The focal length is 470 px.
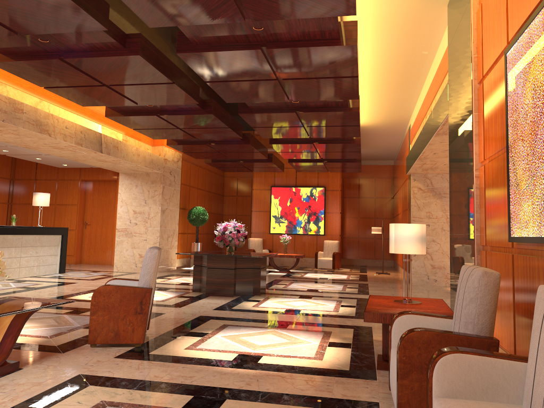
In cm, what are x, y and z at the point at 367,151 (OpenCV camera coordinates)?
(343, -122, 1683)

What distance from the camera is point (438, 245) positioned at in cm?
1149

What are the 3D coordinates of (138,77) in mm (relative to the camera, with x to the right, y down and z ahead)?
(-1883, -1519, 6660)

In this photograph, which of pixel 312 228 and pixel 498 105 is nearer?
pixel 498 105

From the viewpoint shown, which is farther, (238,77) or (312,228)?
(312,228)

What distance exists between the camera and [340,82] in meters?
6.61

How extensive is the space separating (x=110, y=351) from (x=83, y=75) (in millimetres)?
3969

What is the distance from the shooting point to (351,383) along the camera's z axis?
367cm

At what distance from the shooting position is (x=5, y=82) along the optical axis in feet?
25.5

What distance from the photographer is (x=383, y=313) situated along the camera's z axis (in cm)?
378

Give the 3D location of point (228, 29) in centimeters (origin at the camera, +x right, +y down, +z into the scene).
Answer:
(-49, -172, 521)

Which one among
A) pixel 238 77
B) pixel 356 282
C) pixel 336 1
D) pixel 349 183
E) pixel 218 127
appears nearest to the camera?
pixel 336 1

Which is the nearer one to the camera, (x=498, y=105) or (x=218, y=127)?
(x=498, y=105)

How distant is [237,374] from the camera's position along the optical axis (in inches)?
150

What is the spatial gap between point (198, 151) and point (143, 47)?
683cm

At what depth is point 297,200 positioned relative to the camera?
1697cm

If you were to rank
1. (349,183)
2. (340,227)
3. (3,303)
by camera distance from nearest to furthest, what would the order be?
(3,303), (340,227), (349,183)

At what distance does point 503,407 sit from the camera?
83.8 inches

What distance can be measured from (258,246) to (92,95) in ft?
32.7

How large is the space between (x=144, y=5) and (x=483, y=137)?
11.4ft

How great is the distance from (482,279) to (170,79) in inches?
204

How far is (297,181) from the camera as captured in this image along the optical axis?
17.1m

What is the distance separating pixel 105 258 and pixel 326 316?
10274 millimetres
